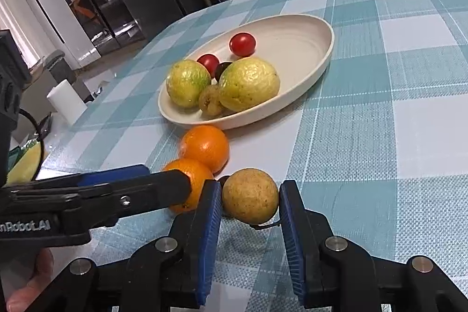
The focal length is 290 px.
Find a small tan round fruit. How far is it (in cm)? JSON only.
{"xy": [250, 194], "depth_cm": 12.2}
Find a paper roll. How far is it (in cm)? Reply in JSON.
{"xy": [67, 100], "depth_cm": 70.9}
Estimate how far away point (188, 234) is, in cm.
8.5
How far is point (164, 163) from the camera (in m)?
0.284
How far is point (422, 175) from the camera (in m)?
0.160
